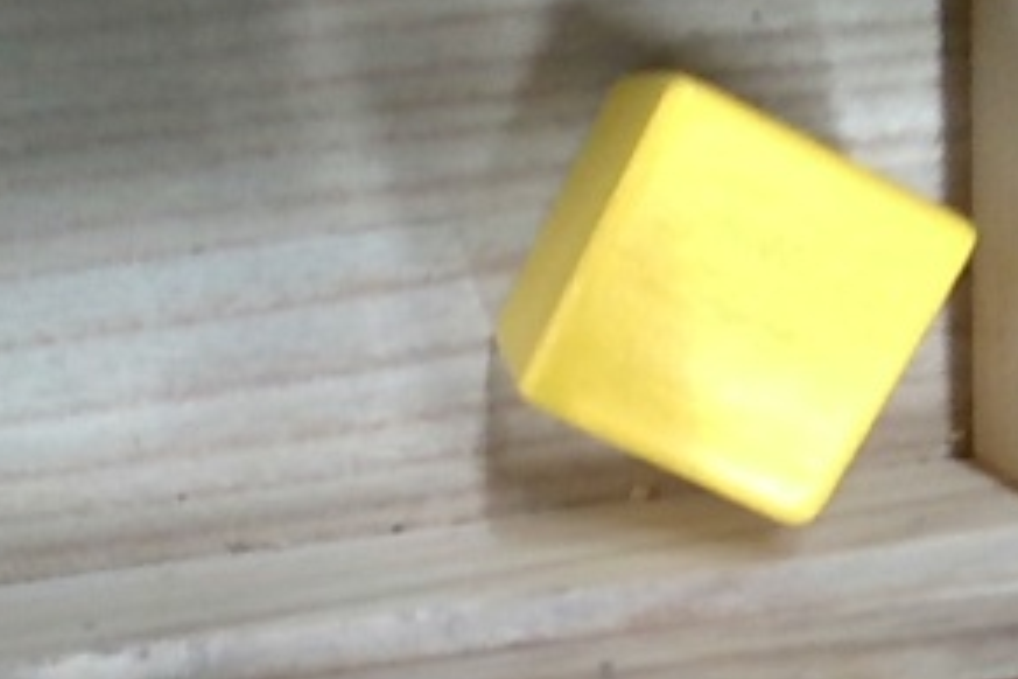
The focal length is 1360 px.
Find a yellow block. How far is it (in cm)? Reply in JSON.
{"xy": [729, 288], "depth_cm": 18.7}
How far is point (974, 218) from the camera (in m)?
0.234
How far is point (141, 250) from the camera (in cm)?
23.1
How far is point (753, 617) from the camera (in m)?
0.211
